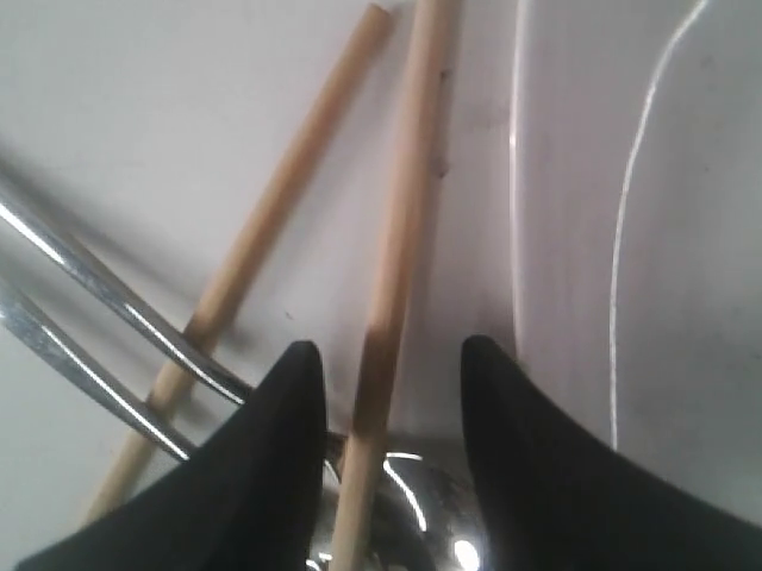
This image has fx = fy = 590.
Query: Do I correct left or right to get aligned with the steel cutlery seen at column 120, row 299?
Result: Left.
Query: Would a 18 millimeters advance of the TCP along its approach vector fall short of the steel cutlery seen at column 120, row 299?
Result: Yes.
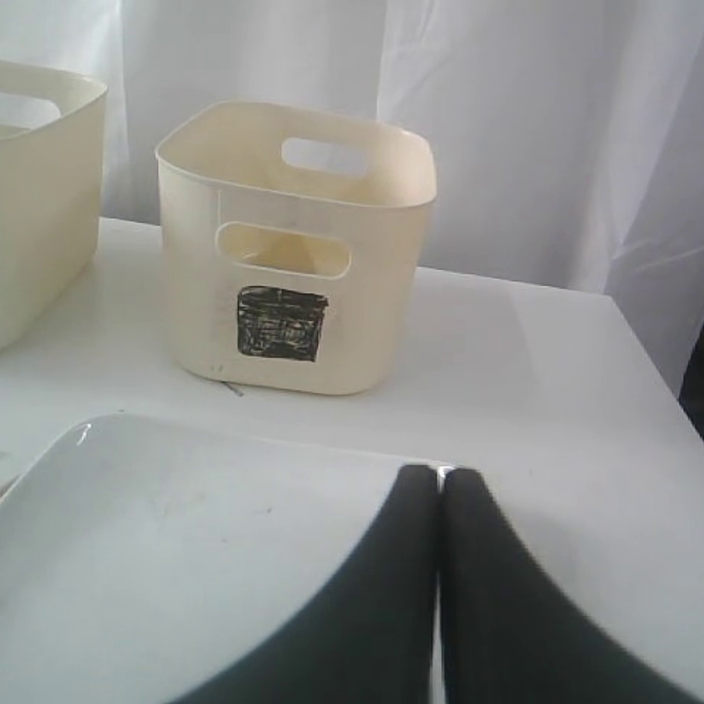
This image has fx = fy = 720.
Query: Do I correct left or right to get aligned with the large white plate seen at column 150, row 558?
Result: Left.
Query: Would a 130 millimeters advance of the TCP along its approach vector fall short of the large white plate seen at column 150, row 558?
Result: Yes.
